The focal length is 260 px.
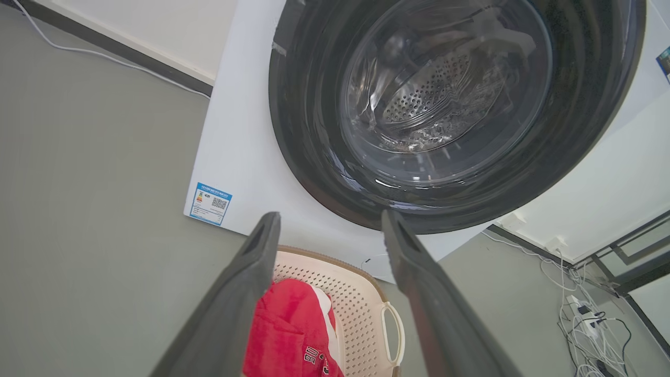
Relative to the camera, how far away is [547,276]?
1638mm

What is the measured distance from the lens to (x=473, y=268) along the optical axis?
3.971 feet

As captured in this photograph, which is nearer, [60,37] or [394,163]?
[394,163]

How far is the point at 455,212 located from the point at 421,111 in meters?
0.198

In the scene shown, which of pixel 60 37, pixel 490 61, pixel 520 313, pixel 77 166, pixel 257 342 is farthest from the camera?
pixel 520 313

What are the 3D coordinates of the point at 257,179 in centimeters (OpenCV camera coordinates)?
(-14.7, -3.9, 49.5)

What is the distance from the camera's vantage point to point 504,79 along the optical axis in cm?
36.2

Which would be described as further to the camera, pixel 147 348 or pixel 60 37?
pixel 60 37

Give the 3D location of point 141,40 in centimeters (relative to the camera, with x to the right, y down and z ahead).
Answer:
(-74.4, -61.8, 95.1)

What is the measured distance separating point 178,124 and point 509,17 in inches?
33.83

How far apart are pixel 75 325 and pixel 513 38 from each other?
74.9 cm

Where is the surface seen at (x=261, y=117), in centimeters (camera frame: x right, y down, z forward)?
(-11.7, -13.3, 41.1)

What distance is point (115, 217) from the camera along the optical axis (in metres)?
0.516

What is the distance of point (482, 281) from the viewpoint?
3.867 feet

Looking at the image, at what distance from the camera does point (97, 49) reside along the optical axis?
0.826 metres

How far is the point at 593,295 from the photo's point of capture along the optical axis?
5.816 ft

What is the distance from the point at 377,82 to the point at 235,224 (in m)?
0.425

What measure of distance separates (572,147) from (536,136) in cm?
5.2

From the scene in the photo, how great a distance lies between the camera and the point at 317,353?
0.469 meters

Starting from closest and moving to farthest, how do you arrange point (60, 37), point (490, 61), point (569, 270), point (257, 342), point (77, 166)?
point (490, 61) → point (257, 342) → point (77, 166) → point (60, 37) → point (569, 270)

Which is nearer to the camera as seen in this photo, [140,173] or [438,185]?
[438,185]

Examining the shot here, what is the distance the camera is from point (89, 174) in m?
0.542

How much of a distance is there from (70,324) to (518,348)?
1.361 meters
